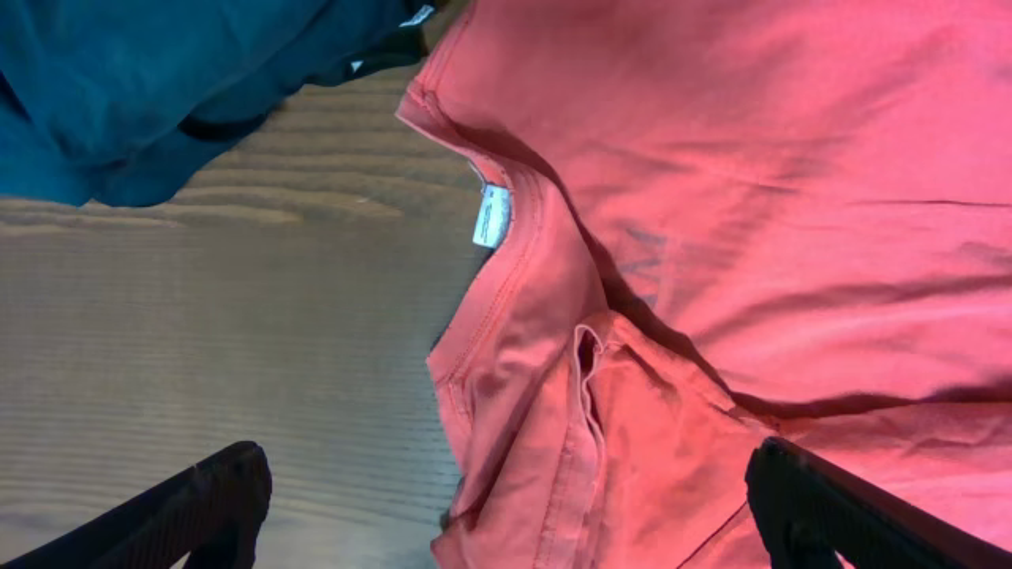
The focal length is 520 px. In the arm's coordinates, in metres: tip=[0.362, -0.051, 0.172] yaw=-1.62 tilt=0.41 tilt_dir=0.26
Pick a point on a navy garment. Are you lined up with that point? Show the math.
Navy garment: pixel (146, 79)
Where the gripper would land: (552, 327)
Offset right in the image ≈ -0.140 m
Offset up in the image ≈ 0.099 m
Image right, in the arm's axes = (cos(yaw), sin(yaw)) = (cos(-1.62), sin(-1.62)) = (-0.049, -0.999)
Image up, in the arm's axes = (-sin(yaw), cos(yaw)) = (0.999, -0.049)
Move = offset right × image right + offset up × image up = -0.140 × (-0.049, -0.999) + 0.099 × (0.999, -0.049) = (0.106, 0.135) m
Goal = tip + move = (0.362, -0.051) + (0.106, 0.135) = (0.468, 0.084) m
Length of the move = √(0.106² + 0.135²) = 0.172 m
Lined up (within 0.02 m)? 0.172 ≥ 0.02, so no
